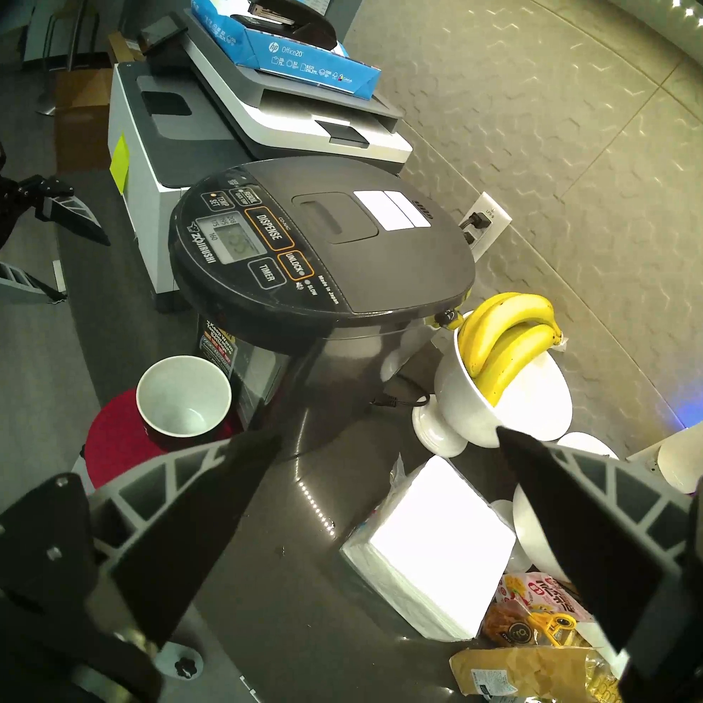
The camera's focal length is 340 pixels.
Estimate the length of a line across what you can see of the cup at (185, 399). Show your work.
Real span ≈ 9.7 cm
Edge pixels: (140, 415), (230, 385)
Apparent span = √((230 − 140)² + (415 − 385)²) = 95 px
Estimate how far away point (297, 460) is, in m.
0.481
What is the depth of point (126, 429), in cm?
38.9
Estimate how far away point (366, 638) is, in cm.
38.4
